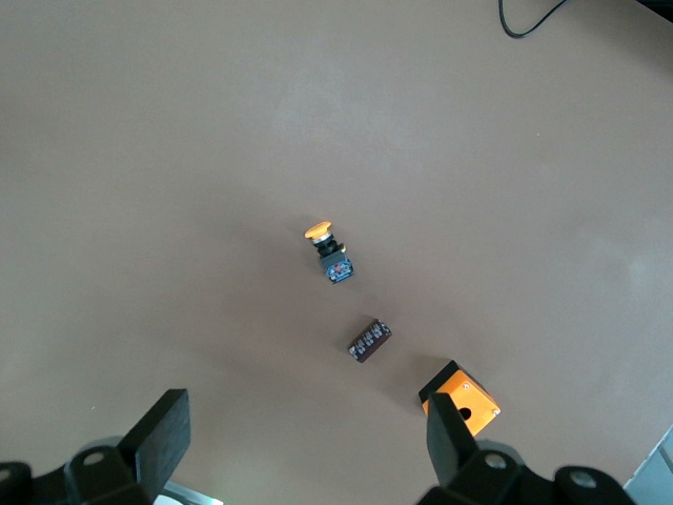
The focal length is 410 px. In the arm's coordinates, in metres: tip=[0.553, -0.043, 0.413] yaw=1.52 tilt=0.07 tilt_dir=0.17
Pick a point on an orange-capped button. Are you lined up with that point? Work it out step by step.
Orange-capped button: at (328, 250)
Spot straight below the gripper: (323, 247)
Gap right in the image: about 0.006 m
Gap up in the image: about -0.005 m
Image right, in the arm's axes = (cos(yaw), sin(yaw)) = (cos(1.52), sin(1.52)) = (0.051, 0.999)
Image up, in the arm's axes = (-sin(yaw), cos(yaw)) = (-0.999, 0.051)
Move = gap right * image right + gap up * image up = 0.006 * (0.051, 0.999) + (-0.005) * (-0.999, 0.051) = (0.005, 0.006) m
New position = tip + move = (0.553, -0.043) + (0.005, 0.006) = (0.558, -0.037) m
Distance to move = sqrt(0.005^2 + 0.006^2) = 0.008 m
Lined up (within 0.02 m)? 0.008 < 0.02, so yes
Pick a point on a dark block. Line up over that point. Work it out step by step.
Dark block: at (369, 340)
Spot straight below the gripper: (323, 247)
Gap right in the image: about 0.062 m
Gap up in the image: about -0.135 m
Image right, in the arm's axes = (cos(yaw), sin(yaw)) = (cos(1.52), sin(1.52)) = (0.051, 0.999)
Image up, in the arm's axes = (-sin(yaw), cos(yaw)) = (-0.999, 0.051)
Move = gap right * image right + gap up * image up = 0.062 * (0.051, 0.999) + (-0.135) * (-0.999, 0.051) = (0.138, 0.055) m
New position = tip + move = (0.553, -0.043) + (0.138, 0.055) = (0.691, 0.012) m
Distance to move = sqrt(0.138^2 + 0.055^2) = 0.149 m
Lined up already (within 0.02 m)? 0.149 >= 0.02, so no
